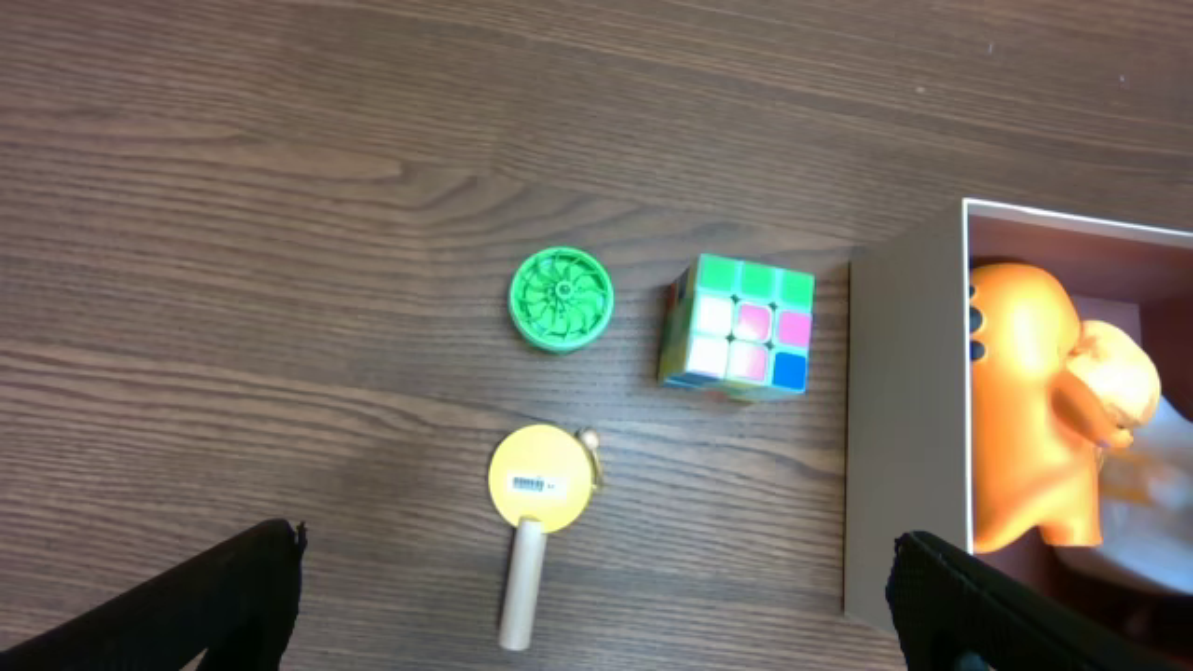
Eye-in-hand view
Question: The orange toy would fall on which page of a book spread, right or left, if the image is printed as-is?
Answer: right

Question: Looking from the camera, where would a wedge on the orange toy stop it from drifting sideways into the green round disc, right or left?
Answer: left

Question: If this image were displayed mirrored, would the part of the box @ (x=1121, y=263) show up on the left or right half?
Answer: left

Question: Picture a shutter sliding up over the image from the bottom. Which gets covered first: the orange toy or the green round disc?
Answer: the orange toy

